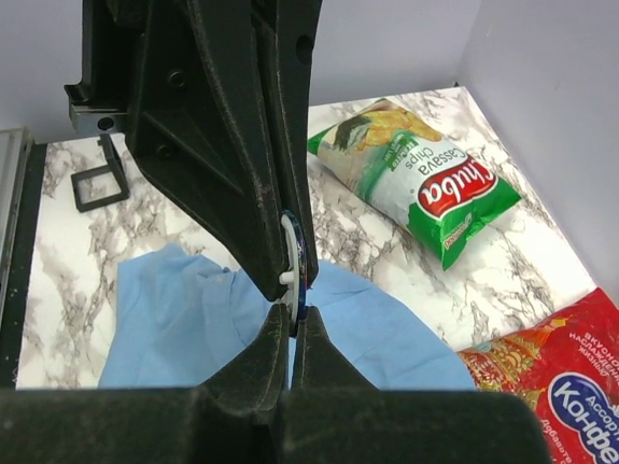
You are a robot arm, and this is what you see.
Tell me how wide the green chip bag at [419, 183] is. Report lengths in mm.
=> My estimate is 131 millimetres.
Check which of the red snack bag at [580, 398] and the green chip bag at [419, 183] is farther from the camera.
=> The green chip bag is further away.
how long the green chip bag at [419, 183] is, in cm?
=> Roughly 23.0 centimetres at its longest.
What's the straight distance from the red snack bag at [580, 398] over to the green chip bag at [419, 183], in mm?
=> ~290 millimetres
